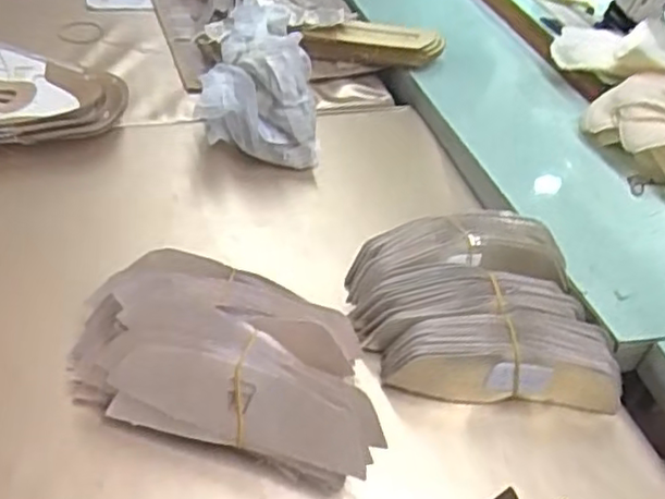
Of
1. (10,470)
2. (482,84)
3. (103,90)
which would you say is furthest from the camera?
(482,84)

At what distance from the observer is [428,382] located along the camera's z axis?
1.757 ft

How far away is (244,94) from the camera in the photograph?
69.1cm

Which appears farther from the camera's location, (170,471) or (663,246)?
(663,246)

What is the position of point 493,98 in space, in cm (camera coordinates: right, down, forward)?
(24.7, -23.1, 114.8)

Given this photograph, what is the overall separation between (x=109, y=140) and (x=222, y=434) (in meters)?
0.36

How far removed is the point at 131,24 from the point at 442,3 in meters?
0.43

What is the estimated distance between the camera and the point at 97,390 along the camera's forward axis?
1.594 feet

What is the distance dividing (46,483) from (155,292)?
5.41 inches

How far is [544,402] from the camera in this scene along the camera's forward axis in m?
0.56

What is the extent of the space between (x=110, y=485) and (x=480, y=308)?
0.937 feet

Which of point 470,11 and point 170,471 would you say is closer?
point 170,471

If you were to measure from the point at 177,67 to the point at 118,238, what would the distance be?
293 millimetres

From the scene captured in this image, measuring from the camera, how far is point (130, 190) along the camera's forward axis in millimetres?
692

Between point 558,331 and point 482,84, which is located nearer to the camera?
point 558,331

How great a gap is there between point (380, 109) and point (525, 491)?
465 mm

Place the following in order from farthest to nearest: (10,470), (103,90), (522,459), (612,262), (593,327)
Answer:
(103,90) → (612,262) → (593,327) → (522,459) → (10,470)

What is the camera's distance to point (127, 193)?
0.69 m

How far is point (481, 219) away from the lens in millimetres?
618

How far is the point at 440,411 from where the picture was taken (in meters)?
0.54

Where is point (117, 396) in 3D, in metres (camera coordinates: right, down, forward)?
(-0.141, 0.096, 0.477)

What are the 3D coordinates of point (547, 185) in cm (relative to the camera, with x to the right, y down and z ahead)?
(35.6, -10.5, 124.2)

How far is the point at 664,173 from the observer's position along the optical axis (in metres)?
0.74
